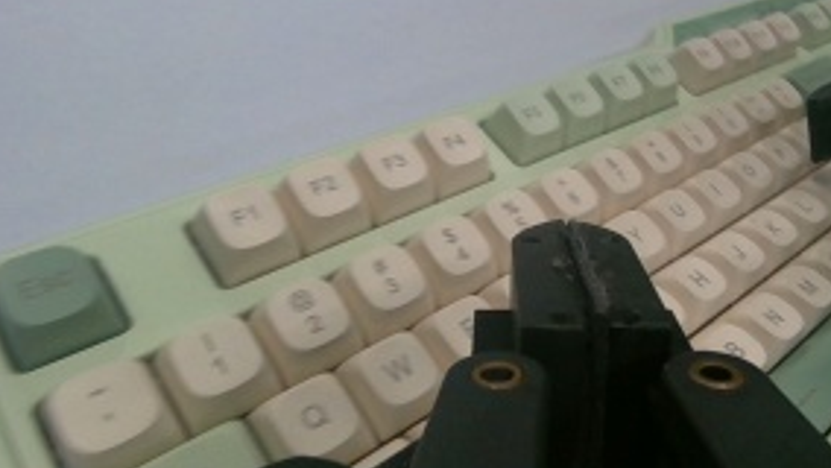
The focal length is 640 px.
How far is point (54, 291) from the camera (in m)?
0.11
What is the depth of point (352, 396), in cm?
12.3
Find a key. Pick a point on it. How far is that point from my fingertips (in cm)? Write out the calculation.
Where the fingertips would meet: pixel (556, 277), depth ≈ 11.2 cm
Key: pixel (106, 413), depth ≈ 10.6 cm
Ahead = object depth - fingertip depth = 10.6 - 11.2 = -0.6 cm
Right of the fingertips ≈ -7.6 cm
Down from the fingertips ≈ 2.3 cm
Straight-line distance = √(ahead² + right² + down²) = √((-0.6)² + (-7.6)² + 2.3²) = 8.0 cm
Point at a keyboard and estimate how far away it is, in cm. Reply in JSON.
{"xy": [217, 334], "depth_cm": 11.9}
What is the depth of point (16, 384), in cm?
11.2
